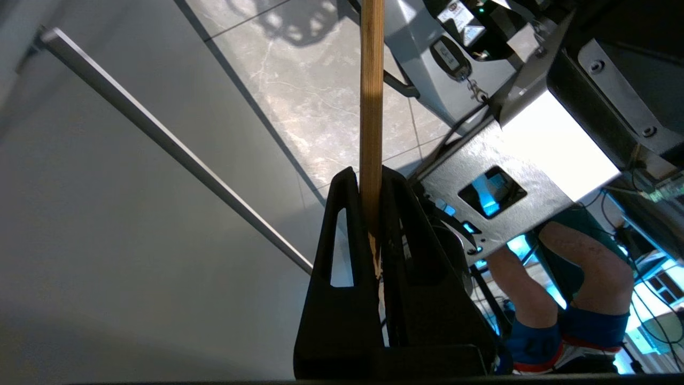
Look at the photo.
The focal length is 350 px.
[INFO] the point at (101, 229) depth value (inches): 10.4
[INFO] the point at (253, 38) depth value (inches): 32.1
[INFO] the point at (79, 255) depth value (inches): 9.3
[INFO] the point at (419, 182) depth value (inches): 15.4
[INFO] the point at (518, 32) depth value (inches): 25.6
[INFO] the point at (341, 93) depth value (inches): 39.3
